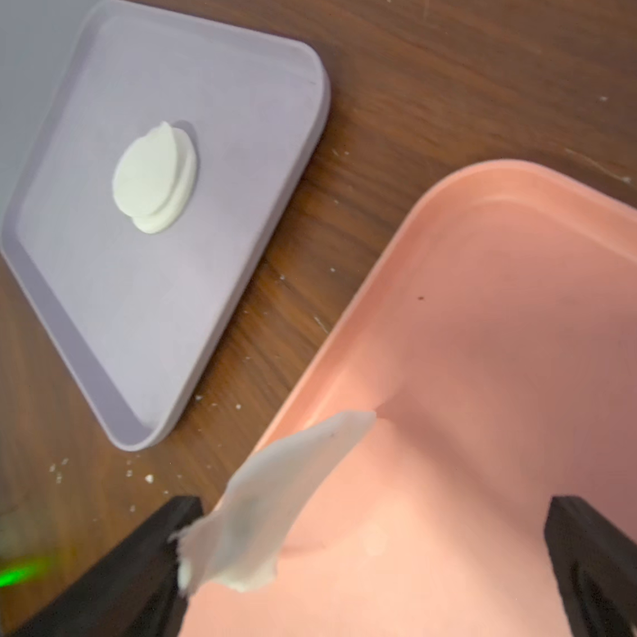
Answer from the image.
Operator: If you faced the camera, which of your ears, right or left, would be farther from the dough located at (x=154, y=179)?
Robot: Left.
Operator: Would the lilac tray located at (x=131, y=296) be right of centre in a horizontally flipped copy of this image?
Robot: Yes.
